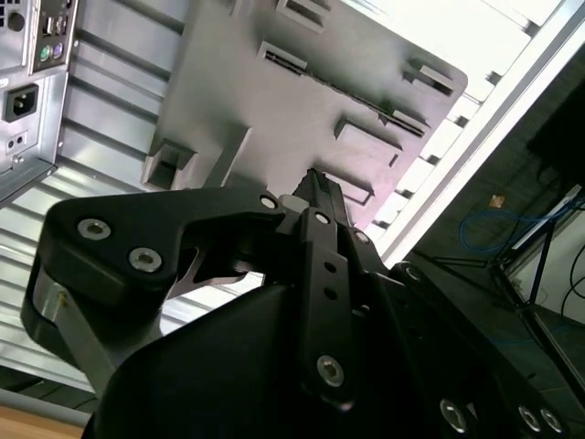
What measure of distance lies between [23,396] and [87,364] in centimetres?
106.7

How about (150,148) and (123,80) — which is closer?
(123,80)

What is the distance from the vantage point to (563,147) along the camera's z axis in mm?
1101

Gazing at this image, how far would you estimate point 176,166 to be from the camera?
1.061 ft

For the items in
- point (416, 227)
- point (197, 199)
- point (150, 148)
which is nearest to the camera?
point (197, 199)

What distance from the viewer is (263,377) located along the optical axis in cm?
6.7

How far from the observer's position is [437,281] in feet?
4.726

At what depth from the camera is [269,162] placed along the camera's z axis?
0.327 metres

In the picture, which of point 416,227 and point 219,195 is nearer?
point 219,195

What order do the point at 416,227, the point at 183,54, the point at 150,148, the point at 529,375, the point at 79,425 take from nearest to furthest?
the point at 183,54 → the point at 150,148 → the point at 416,227 → the point at 79,425 → the point at 529,375

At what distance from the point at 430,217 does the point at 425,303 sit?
0.267m

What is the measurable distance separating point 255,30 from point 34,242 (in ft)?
1.092

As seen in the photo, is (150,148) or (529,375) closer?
(150,148)

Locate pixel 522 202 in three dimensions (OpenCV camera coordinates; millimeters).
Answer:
(811, -49, 1260)

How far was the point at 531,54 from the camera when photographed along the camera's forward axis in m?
0.278

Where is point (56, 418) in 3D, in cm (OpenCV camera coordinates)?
(-55.1, 47.2, 83.8)

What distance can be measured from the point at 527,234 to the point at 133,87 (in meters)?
1.118

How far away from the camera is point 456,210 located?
1.290 meters

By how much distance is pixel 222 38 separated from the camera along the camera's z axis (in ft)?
0.904

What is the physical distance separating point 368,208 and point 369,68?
12.6cm

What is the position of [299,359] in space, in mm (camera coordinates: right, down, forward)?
(1, 26, 66)

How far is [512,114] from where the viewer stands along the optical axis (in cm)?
30.2

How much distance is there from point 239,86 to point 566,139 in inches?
46.96
